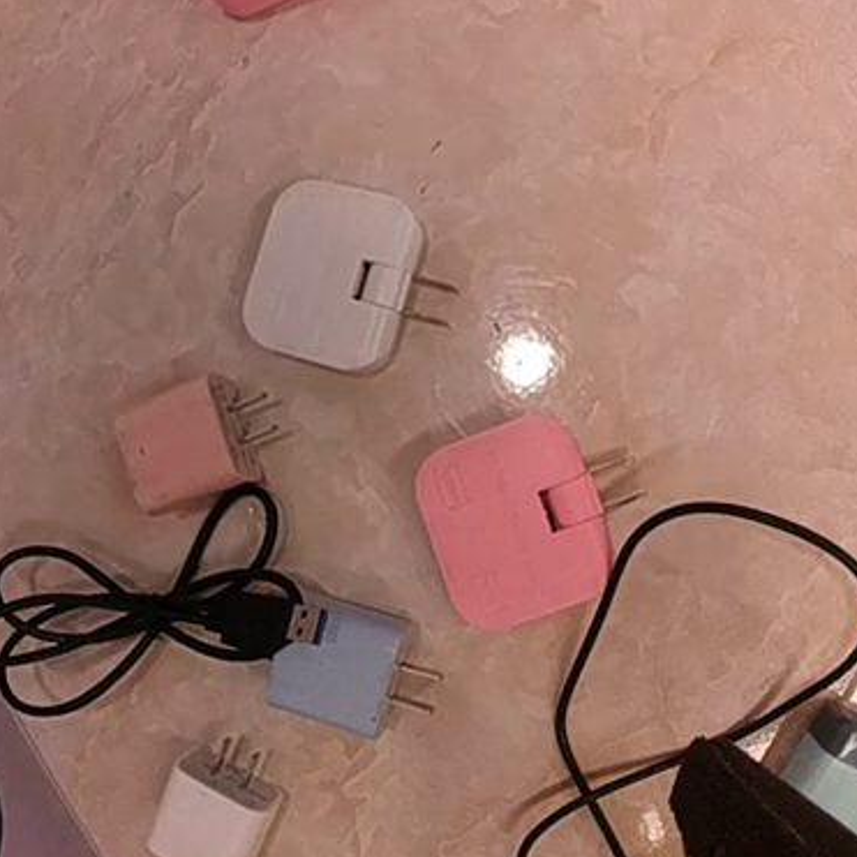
Prompt: Suppose the frame gets spun around a half turn. Would the small white plug at (218, 807) then be to the right or left of the pink plug at (511, 502)?
1. left
2. right
Response: 2

Prompt: Does moving the pink plug at (511, 502) a short way to the right in the image take it farther from the small white plug at (218, 807)?
1. yes
2. no
Response: 1

